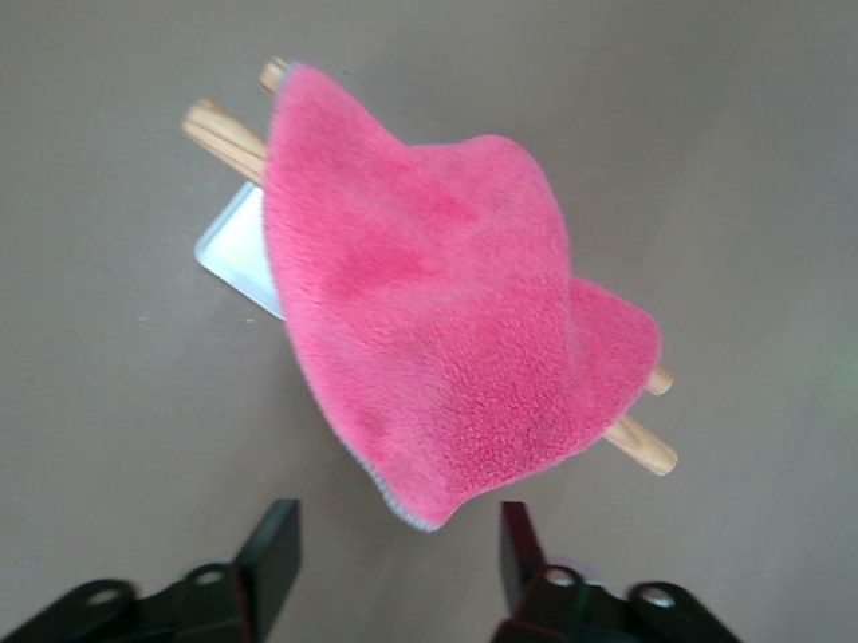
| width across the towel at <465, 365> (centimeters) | 15.1 |
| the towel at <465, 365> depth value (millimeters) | 163 |
